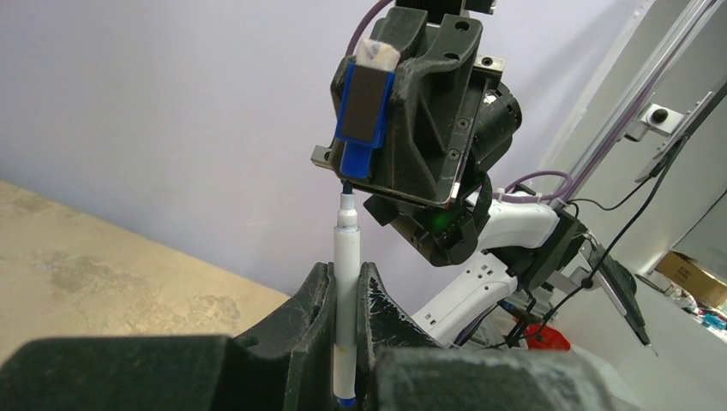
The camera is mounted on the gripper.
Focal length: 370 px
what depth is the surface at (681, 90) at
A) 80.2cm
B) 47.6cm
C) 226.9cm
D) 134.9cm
C) 226.9cm
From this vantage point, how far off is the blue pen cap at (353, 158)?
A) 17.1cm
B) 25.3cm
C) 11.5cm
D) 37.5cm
C) 11.5cm
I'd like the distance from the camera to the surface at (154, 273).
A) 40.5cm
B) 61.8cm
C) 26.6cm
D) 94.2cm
B) 61.8cm
